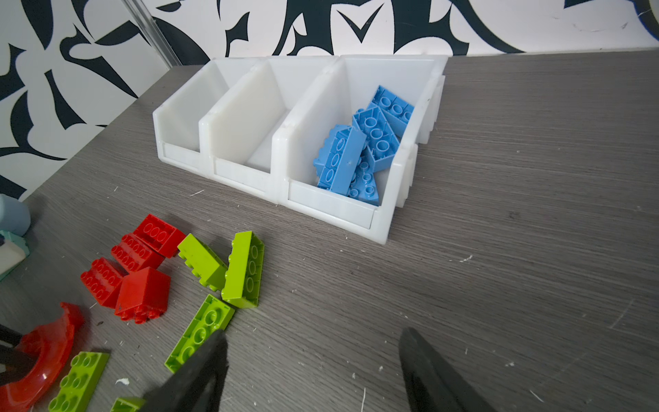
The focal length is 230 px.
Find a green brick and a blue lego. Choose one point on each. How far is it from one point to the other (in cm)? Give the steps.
Green brick: at (79, 382), depth ≈ 22.3 cm
Blue lego: at (348, 143), depth ≈ 22.7 cm
Offset in the image plane ≈ 34.0 cm
Depth offset = 22.7 − 22.3 = 0.4 cm
Straight-line distance = √(offset in the image plane² + depth offset²) = √(34.0² + 0.4²) = 34.0 cm
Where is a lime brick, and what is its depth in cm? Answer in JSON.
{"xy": [207, 265], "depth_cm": 23.0}
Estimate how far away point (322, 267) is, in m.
0.231
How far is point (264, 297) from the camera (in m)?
0.229
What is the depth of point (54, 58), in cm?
51.8
